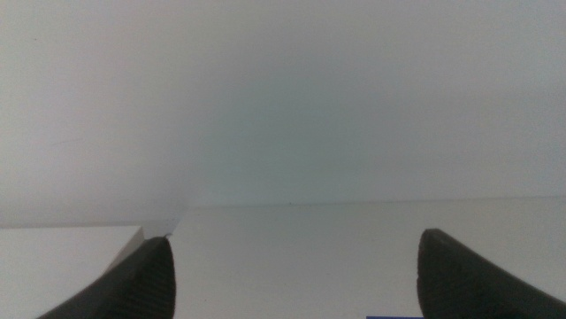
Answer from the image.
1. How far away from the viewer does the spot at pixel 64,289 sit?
47 centimeters from the camera.
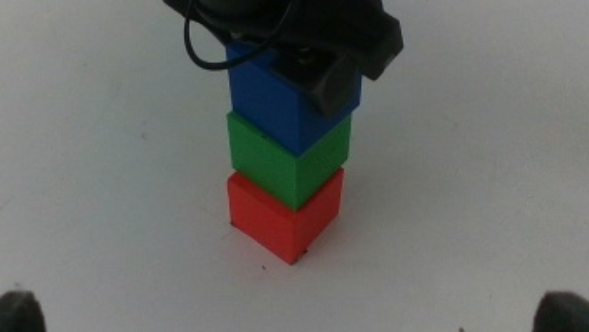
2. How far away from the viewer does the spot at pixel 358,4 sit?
31 centimeters from the camera.
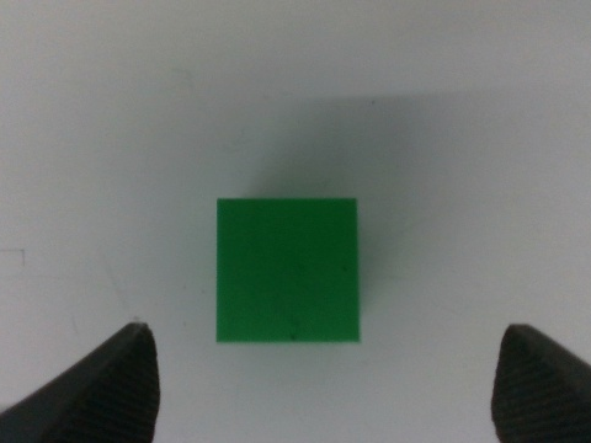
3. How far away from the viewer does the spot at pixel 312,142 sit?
24 centimeters from the camera.
